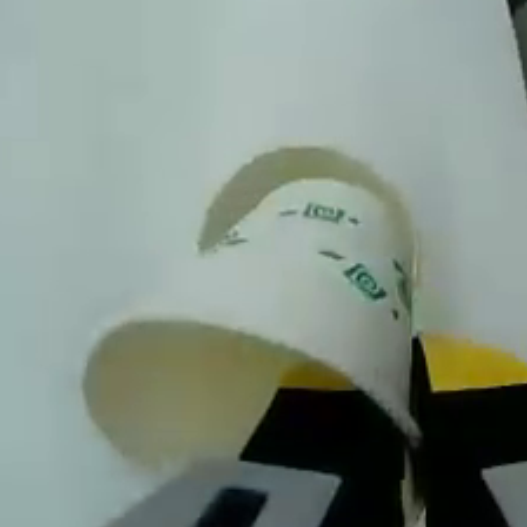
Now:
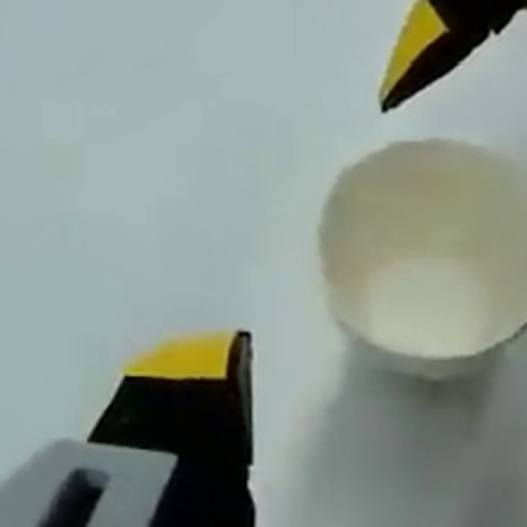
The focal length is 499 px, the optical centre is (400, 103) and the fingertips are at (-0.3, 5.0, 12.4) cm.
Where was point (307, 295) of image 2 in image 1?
[227, 238]
